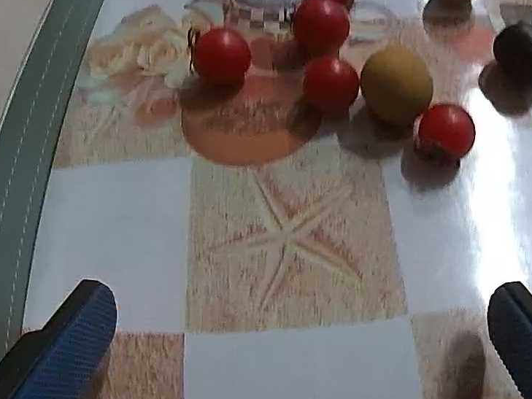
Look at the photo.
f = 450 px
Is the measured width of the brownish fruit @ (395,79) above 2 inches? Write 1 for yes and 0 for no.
0
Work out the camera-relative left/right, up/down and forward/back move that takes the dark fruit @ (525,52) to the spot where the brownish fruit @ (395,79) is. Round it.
2 inches to the left, 1 inch down, 0 inches back
